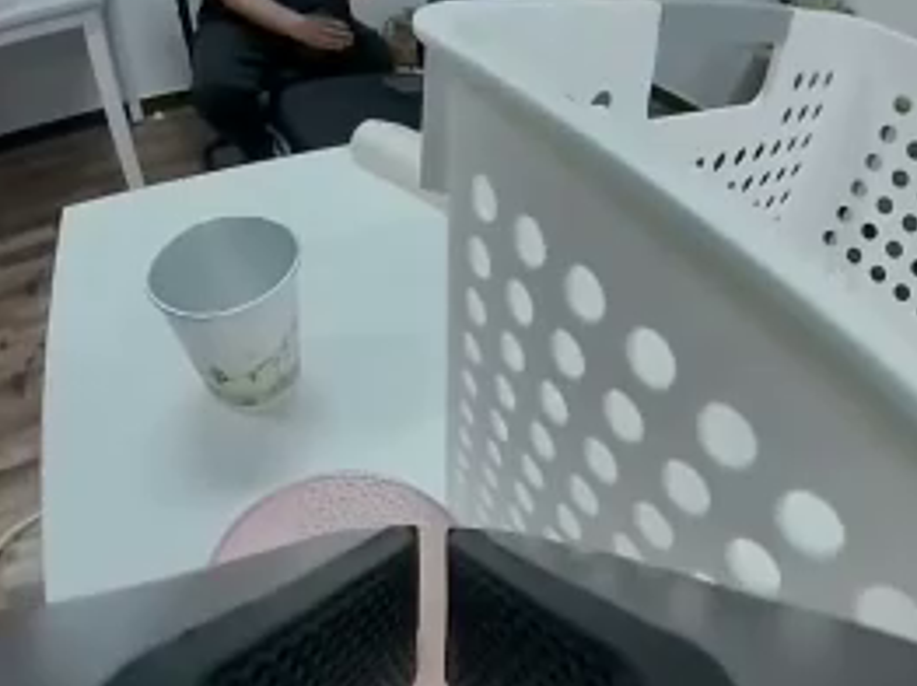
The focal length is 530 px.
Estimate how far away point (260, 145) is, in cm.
158.1
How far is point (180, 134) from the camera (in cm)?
213.2
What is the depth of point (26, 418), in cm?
108.8
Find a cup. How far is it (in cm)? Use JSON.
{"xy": [222, 278], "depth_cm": 27.7}
